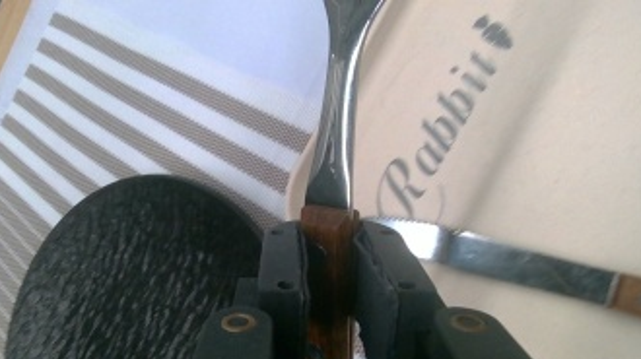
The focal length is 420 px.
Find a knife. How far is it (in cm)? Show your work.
Position in the image: (461, 249)
Edge pixels: (530, 286), (539, 252)
Apparent size = √((539 − 530)² + (286 − 252)²) = 35 px
Physical size ≈ 1.4 cm
Depth = focal length × physical size ÷ apparent size = 420 × 1.4 ÷ 35 = 16.8 cm
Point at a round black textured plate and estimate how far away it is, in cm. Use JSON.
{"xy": [144, 257], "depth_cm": 23.9}
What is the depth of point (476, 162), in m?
0.179
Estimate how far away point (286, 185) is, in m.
0.220
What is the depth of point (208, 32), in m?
0.259
